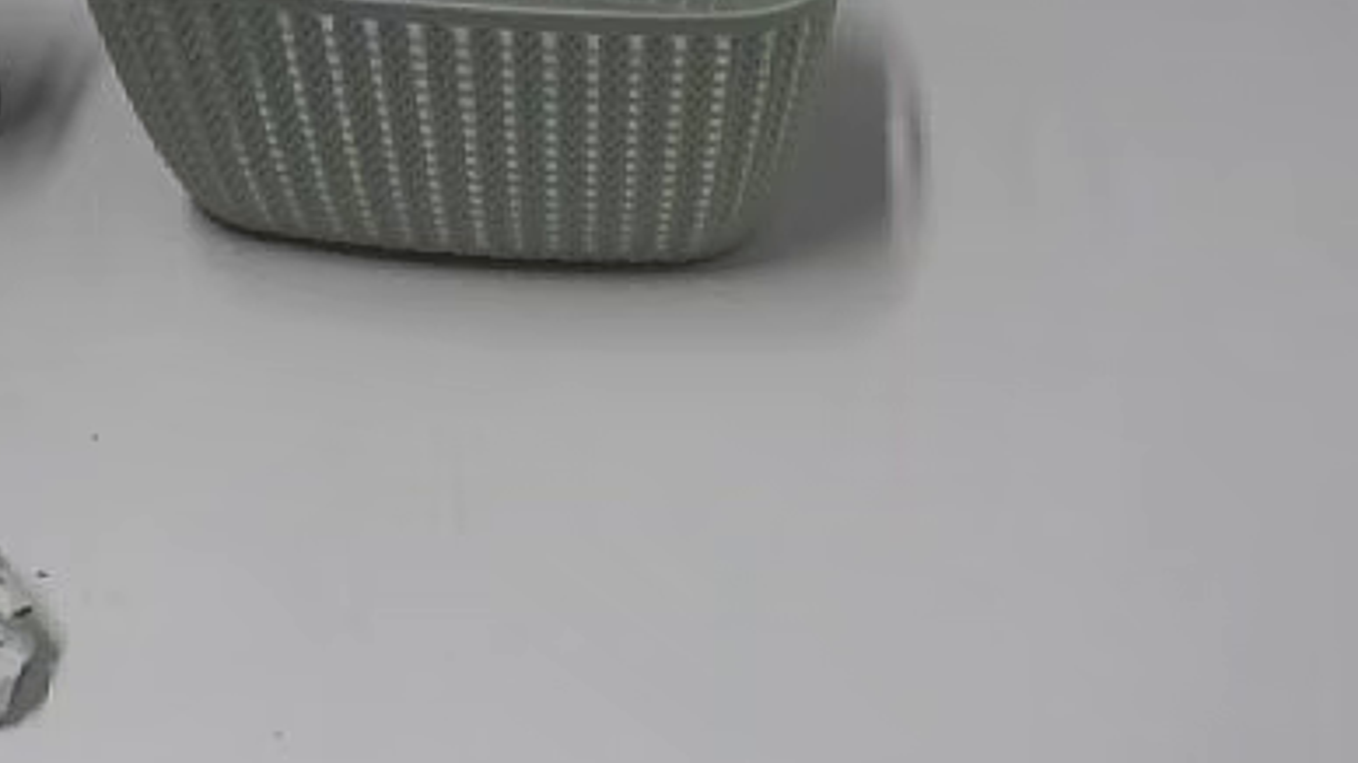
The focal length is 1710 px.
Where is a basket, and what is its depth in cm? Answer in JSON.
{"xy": [470, 57], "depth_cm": 42.7}
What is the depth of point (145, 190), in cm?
50.7
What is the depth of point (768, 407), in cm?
46.3
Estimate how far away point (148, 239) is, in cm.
49.3
